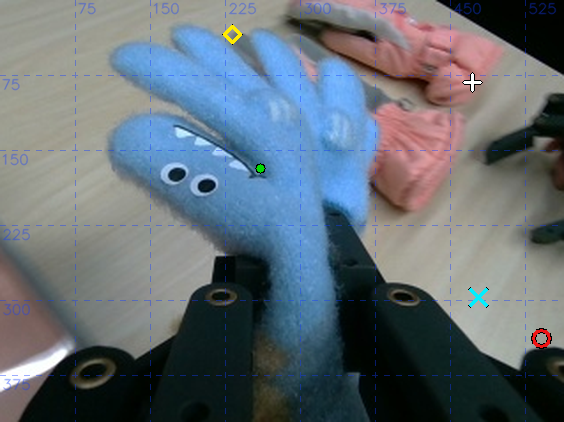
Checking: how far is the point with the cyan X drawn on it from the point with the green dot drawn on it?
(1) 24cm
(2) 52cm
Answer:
(1)
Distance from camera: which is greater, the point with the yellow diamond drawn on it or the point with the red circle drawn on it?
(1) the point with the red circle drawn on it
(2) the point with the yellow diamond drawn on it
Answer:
(2)
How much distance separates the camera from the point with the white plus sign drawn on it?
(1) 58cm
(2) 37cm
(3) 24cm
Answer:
(2)
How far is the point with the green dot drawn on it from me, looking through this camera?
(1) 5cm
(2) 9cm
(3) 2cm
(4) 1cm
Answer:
(2)
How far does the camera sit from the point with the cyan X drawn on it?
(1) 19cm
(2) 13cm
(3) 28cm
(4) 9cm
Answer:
(3)
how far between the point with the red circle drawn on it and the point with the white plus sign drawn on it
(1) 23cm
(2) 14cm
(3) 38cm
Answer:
(1)
